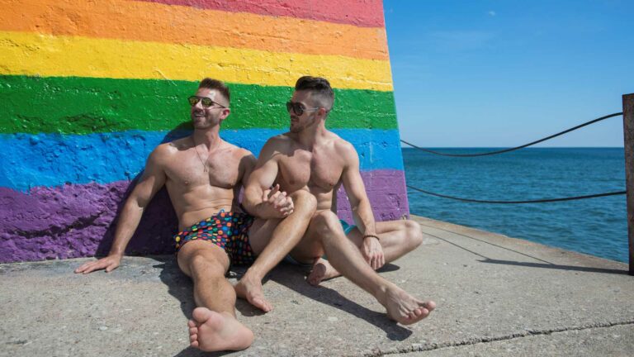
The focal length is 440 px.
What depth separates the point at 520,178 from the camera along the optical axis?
31.4 m

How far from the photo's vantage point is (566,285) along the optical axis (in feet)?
10.1

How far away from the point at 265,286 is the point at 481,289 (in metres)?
1.42

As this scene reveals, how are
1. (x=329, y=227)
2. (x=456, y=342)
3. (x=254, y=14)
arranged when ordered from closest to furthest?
(x=456, y=342) < (x=329, y=227) < (x=254, y=14)

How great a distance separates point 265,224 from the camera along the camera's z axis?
2.87 m

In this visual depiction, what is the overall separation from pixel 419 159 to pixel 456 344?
75248 millimetres

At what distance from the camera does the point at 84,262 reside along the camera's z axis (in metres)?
3.27

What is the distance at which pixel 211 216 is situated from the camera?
323 cm

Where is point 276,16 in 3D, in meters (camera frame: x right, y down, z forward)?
(-0.37, -1.46, 3.97)

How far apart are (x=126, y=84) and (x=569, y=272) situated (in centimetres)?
377

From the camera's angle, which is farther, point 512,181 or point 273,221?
point 512,181

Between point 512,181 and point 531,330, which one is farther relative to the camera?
point 512,181

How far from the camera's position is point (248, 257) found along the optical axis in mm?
3082

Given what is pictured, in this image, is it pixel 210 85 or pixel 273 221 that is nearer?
pixel 273 221

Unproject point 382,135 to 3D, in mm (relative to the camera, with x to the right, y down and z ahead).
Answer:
(640, -414, 4305)

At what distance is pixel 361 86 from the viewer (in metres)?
4.25

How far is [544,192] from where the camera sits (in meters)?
21.8

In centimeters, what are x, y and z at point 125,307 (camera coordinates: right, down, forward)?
(-103, 69, 237)

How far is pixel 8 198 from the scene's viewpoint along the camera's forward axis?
3207 millimetres

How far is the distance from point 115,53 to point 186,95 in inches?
23.9

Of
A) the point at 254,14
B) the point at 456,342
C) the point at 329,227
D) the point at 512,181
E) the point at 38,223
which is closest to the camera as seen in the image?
the point at 456,342

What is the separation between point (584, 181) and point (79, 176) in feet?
103

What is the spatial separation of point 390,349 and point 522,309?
3.30ft
